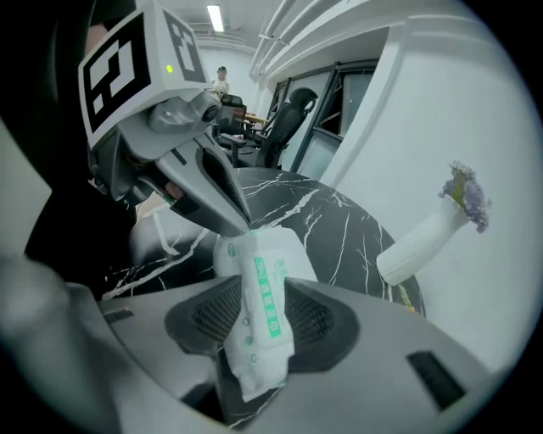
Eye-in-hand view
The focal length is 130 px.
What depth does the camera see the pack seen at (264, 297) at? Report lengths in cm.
11.4 cm
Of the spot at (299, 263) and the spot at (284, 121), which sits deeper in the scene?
The spot at (284, 121)
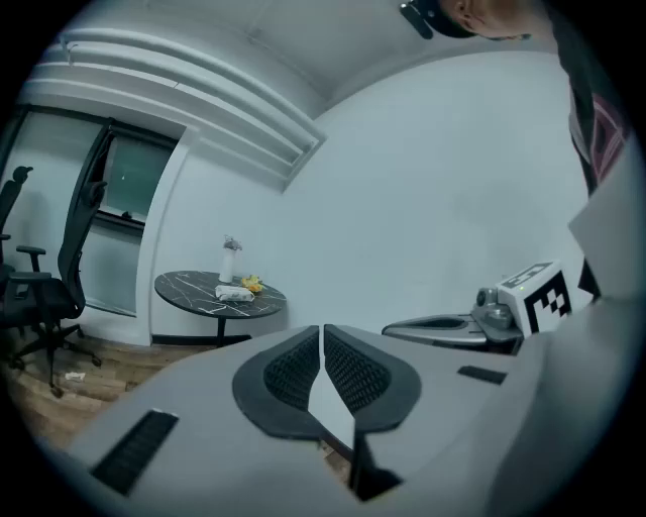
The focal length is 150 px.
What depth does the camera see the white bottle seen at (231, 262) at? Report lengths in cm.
99.4 cm
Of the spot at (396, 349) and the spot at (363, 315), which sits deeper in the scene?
The spot at (363, 315)
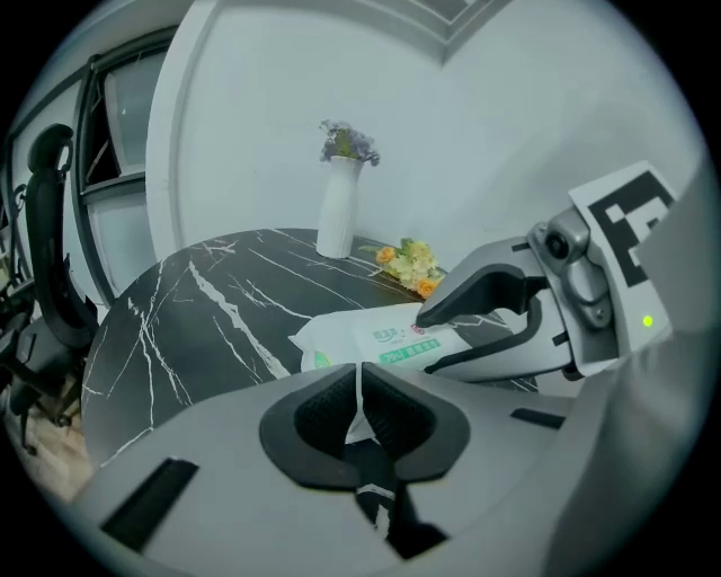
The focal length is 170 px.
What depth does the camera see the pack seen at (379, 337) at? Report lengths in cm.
15.9 cm
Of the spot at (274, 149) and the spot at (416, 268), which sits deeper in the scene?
The spot at (274, 149)
